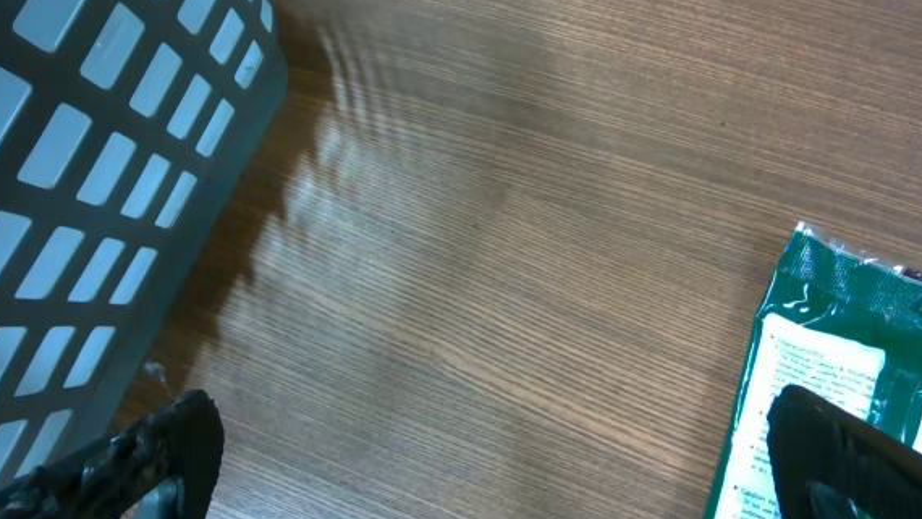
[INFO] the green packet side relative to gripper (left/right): Right.
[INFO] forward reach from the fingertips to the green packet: 121 mm.
